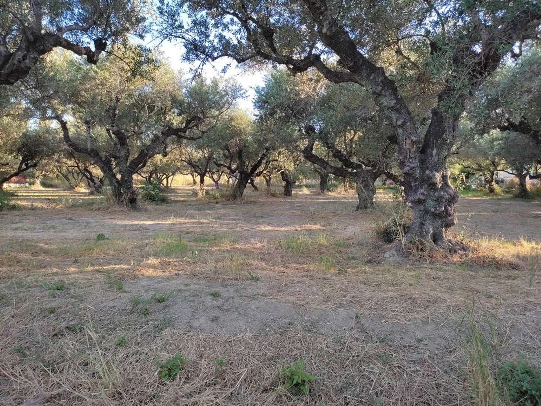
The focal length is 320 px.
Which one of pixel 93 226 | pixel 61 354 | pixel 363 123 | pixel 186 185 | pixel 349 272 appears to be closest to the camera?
pixel 61 354

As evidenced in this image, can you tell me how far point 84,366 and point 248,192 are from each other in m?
25.1

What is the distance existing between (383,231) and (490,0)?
394 cm

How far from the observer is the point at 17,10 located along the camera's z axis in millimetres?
4930

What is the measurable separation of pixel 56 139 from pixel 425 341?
24.2 metres

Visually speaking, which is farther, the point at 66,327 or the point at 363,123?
the point at 363,123

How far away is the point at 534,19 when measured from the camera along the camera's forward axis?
157 inches

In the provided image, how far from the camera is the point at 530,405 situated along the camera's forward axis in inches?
79.6

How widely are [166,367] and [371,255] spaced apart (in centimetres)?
414

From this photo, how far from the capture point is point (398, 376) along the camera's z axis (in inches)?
95.6

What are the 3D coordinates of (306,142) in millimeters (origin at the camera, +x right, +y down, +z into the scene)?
(1703, -2834, 15133)

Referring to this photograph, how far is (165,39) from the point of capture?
6.32 metres

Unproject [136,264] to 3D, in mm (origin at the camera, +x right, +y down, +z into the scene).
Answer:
(-2097, 957, 5062)

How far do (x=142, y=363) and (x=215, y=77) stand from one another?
16.2 meters

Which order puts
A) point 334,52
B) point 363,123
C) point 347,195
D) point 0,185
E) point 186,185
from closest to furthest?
point 334,52, point 363,123, point 0,185, point 347,195, point 186,185

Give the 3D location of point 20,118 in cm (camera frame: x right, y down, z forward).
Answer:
(-991, -336, 1286)

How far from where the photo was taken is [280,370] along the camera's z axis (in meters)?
2.43

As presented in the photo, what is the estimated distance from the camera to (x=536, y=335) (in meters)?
2.86

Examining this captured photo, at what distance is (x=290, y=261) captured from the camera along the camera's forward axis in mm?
5426

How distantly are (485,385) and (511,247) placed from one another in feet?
17.3

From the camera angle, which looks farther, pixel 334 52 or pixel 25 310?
pixel 334 52

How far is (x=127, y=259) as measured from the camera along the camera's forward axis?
5.46 meters

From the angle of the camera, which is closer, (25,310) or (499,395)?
(499,395)
